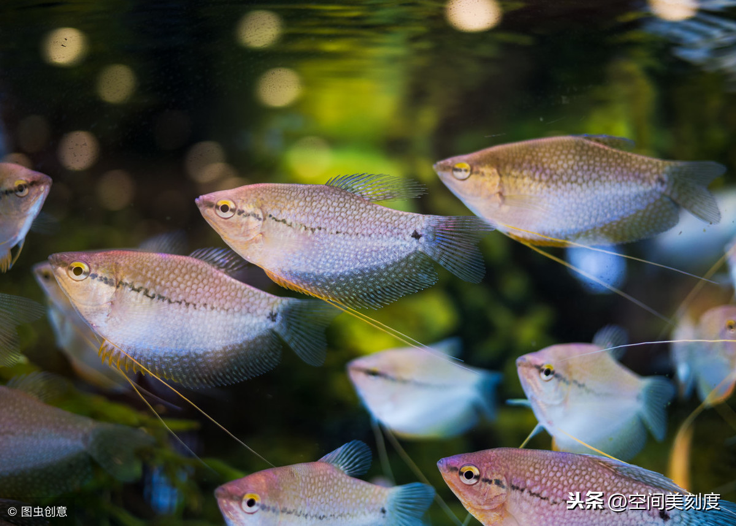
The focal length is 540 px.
Q1. If you measured the silver fish at [187, 316] with a tape, what would you get along its longest side (millimetres)?
A1. around 97 millimeters

Q2. What's the minimum gripper opening that fits around the silver fish at [187, 316] (millimetres)?
A2. around 47 millimeters

Q3. Estimate the real-world distance between the blurred fish in background at [594, 396] and the silver fish at [187, 316]. (in millimetres)
A3. around 156 millimeters

